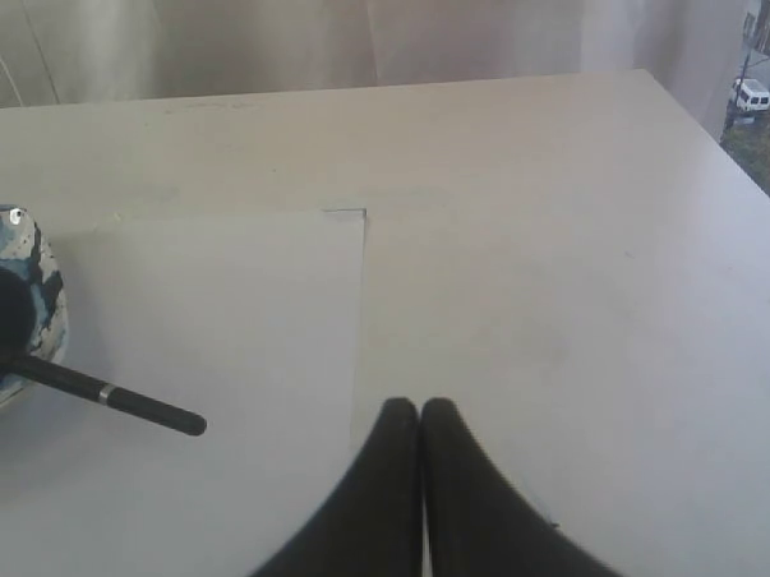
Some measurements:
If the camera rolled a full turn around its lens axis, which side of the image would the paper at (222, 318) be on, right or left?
Left.
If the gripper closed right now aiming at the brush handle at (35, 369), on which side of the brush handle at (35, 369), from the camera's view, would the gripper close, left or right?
Right.
